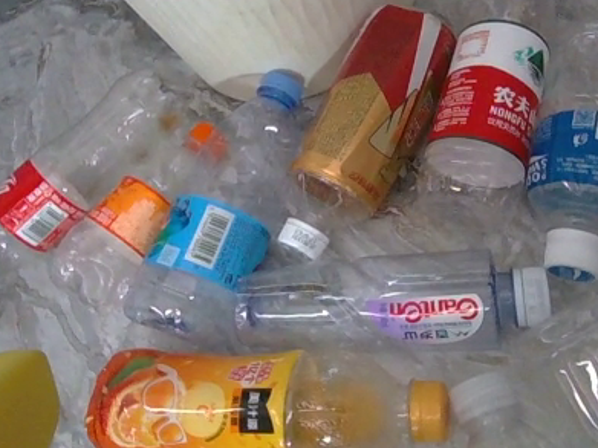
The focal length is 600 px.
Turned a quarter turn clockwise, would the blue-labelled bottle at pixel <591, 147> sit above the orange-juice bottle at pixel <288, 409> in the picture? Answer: no
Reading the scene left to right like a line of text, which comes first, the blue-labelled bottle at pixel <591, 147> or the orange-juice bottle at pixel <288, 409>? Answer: the orange-juice bottle
